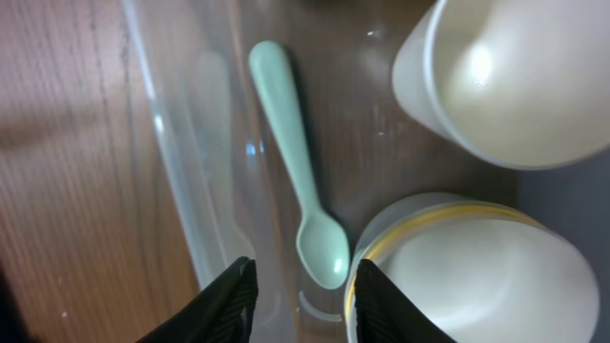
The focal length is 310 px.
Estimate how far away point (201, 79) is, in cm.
19.0
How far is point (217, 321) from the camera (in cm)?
6.1
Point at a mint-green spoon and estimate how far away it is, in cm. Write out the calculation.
Position in the image: (296, 163)
Edges: (269, 41), (333, 288)
Apparent size = sqrt((333 - 269)**2 + (288 - 41)**2) = 255 px
Actual size ~ 16.3 cm
Distance = focal length * actual size / apparent size = 310 * 16.3 / 255 = 19.8 cm
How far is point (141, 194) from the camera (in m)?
0.212
